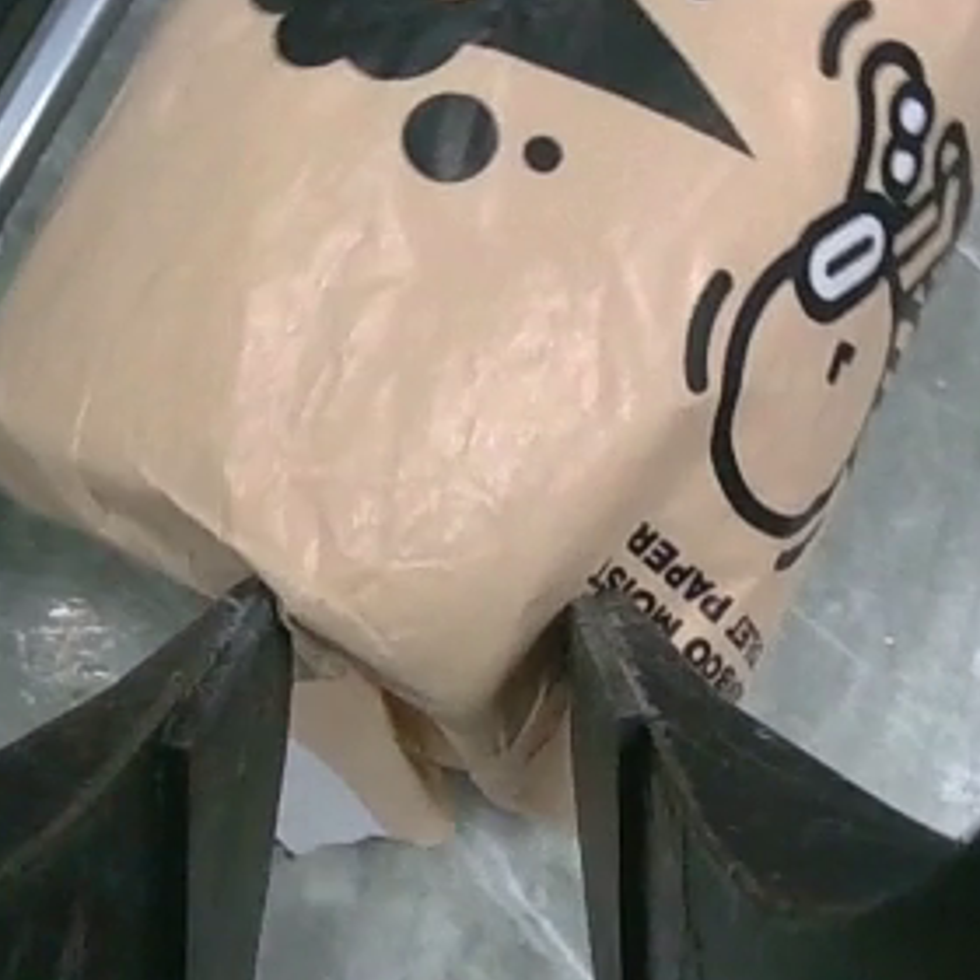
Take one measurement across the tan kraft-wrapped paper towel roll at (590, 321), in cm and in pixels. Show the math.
Physical size ≈ 9.6 cm
Edge pixels: (137, 62), (851, 471)
Size in the image = √((851 − 137)² + (471 − 62)²) = 823 px
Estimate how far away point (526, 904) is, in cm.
21.6
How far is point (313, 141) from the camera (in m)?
0.146
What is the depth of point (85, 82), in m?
0.257
